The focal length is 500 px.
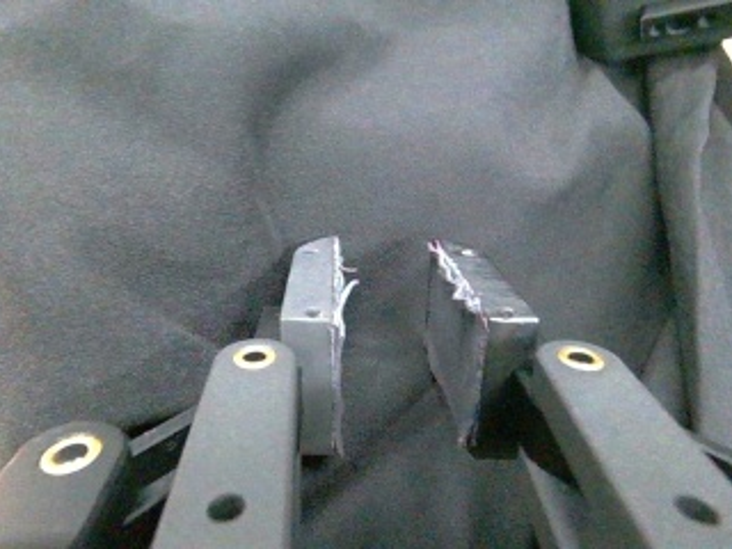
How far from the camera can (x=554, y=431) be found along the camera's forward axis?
0.214 ft

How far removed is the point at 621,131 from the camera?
168 millimetres

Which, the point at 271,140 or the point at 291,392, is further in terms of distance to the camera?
the point at 271,140

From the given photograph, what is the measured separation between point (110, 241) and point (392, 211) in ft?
0.208

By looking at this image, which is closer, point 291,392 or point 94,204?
point 291,392

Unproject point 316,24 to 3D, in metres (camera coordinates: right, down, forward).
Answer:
(-0.013, -0.066, 0.130)

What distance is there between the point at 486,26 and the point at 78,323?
0.457 ft

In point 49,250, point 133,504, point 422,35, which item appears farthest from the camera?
point 422,35

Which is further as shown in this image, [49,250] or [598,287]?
[598,287]

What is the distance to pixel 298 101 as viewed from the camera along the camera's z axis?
130mm

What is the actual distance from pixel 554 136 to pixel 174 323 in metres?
0.126

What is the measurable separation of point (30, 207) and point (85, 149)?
15 millimetres

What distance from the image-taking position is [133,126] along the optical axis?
0.096 metres

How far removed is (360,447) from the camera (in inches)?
4.32

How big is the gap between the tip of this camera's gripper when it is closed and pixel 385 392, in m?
0.025

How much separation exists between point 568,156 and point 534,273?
4.1cm

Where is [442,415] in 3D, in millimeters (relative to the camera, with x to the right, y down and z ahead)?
(18, 33, 119)

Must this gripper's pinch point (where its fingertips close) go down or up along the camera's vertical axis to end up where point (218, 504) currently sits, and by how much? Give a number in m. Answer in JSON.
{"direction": "down", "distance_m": 0.021}

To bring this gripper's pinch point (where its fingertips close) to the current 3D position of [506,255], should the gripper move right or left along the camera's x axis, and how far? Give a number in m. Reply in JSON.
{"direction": "right", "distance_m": 0.036}

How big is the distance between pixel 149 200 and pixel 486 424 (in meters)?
0.074

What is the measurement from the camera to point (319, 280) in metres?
0.089

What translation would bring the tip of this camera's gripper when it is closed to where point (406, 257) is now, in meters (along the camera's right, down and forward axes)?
(0.007, -0.006, 0.011)

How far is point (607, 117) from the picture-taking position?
0.167 metres

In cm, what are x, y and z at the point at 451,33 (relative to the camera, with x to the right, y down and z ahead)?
(2.5, -7.0, 14.5)

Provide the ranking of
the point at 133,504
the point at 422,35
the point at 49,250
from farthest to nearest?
the point at 422,35 → the point at 49,250 → the point at 133,504

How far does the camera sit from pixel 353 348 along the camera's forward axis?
0.372 ft

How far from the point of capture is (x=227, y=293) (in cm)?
10.1
